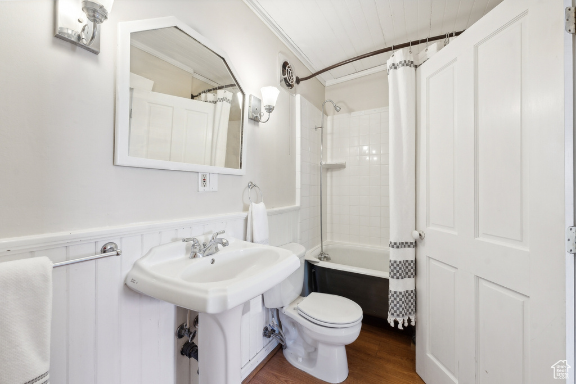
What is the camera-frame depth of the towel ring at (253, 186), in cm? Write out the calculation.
Edge pixels: (250, 181), (250, 202)
Physical size across the line of sight ~ 14.1 cm
Apparent size = 202 - 181 = 21 px
Focal length ~ 220 px
Depth = focal length * physical size / apparent size = 220 * 14.1 / 21 = 147.7 cm
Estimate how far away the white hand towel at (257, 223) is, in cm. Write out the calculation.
Edge pixels: (260, 202), (260, 243)
Physical size across the line of sight ~ 26.0 cm
Apparent size = 243 - 202 = 41 px
Depth = focal length * physical size / apparent size = 220 * 26.0 / 41 = 139.5 cm
